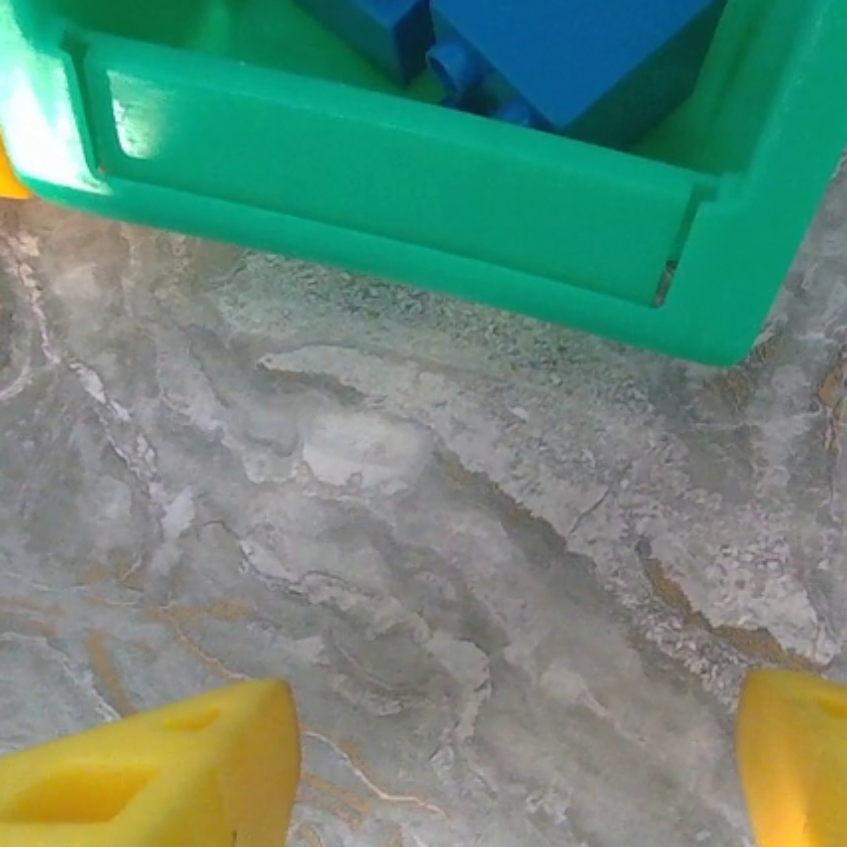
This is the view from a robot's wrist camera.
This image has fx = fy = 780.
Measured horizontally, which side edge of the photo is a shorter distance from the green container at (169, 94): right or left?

Left

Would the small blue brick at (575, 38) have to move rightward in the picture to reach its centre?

No

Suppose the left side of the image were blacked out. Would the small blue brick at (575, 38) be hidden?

No

